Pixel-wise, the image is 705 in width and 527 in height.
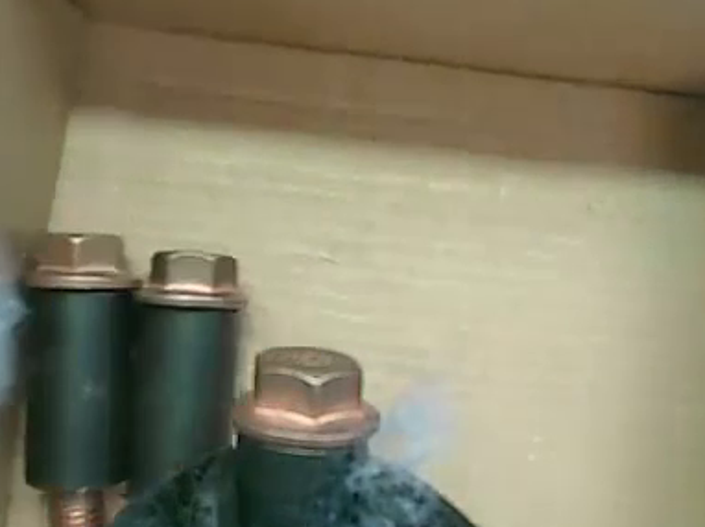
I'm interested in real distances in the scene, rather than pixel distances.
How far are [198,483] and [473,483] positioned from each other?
74mm

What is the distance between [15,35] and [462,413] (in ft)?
0.349

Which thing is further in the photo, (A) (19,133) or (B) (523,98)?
(B) (523,98)

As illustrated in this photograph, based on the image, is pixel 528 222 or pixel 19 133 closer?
pixel 19 133

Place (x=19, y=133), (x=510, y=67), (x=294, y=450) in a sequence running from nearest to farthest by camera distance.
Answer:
(x=294, y=450) < (x=19, y=133) < (x=510, y=67)

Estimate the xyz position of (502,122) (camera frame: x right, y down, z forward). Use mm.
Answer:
(31, -29, 173)

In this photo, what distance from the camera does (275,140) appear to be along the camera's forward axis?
169 millimetres

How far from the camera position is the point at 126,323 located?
0.488 feet

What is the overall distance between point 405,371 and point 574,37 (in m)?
0.070

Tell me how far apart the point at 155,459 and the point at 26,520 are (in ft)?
0.109

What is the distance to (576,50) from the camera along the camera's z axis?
155 millimetres

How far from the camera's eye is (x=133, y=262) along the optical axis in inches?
6.46

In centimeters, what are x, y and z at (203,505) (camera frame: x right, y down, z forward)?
(-2.0, 3.2, 10.7)

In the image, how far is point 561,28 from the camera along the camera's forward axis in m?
0.146

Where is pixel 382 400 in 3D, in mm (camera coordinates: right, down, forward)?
(6, 28, 167)

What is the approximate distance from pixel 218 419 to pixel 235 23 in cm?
7.3

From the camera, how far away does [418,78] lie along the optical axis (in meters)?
0.172

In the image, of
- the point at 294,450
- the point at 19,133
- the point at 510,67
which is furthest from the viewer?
the point at 510,67

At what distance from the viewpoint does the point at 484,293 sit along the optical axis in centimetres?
17.0

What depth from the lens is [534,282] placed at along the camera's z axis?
0.171m

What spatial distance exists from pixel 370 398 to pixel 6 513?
0.239 feet

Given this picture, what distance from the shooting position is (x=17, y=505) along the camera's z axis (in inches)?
6.19

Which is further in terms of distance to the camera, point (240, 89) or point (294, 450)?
point (240, 89)
